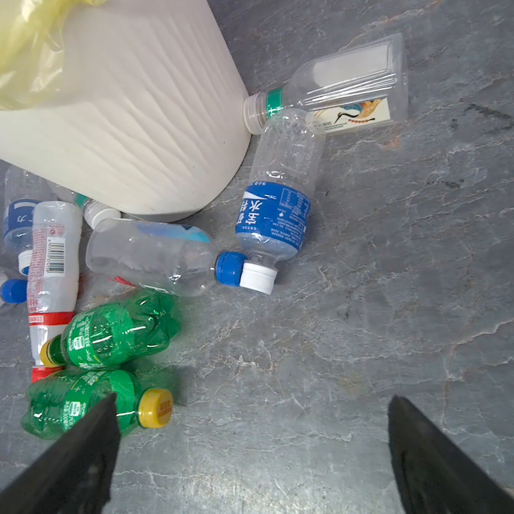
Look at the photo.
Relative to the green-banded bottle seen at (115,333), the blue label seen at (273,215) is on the right in the image.
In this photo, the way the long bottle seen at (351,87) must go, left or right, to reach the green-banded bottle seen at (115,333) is left.
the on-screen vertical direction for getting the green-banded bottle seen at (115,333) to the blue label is up
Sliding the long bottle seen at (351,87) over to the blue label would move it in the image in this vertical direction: down.
